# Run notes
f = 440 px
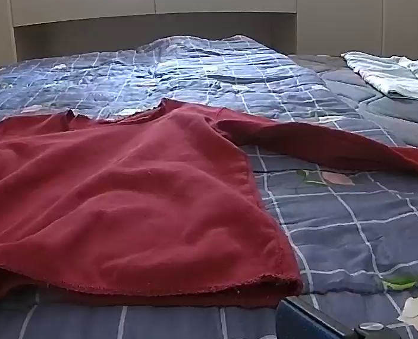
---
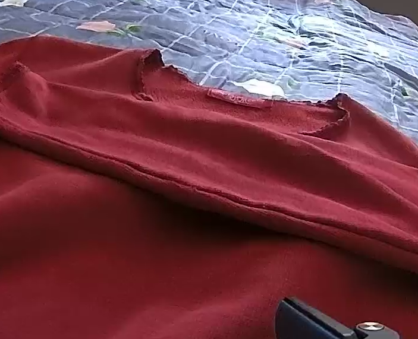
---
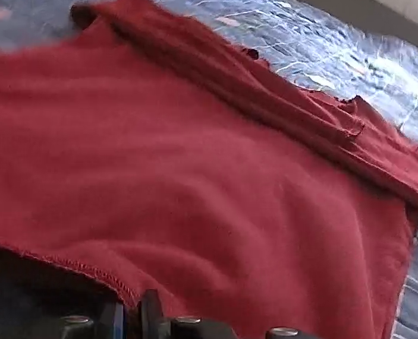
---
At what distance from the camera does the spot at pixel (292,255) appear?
26.2 cm
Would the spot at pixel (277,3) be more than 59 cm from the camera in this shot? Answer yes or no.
yes
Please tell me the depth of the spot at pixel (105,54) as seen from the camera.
43.2 cm
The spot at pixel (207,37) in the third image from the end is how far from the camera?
220.2 cm
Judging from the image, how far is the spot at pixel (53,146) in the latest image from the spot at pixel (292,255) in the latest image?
16.4 cm
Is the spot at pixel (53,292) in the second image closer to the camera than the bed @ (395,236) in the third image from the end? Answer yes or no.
yes
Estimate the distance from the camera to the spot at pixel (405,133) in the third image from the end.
80.1 cm
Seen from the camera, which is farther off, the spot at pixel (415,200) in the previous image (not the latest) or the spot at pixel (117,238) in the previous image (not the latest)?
the spot at pixel (415,200) in the previous image (not the latest)
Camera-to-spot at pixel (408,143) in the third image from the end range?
75.3 cm
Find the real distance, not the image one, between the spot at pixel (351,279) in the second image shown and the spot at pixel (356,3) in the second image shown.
107.1 cm
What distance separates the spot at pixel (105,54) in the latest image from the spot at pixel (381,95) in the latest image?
52.4 cm
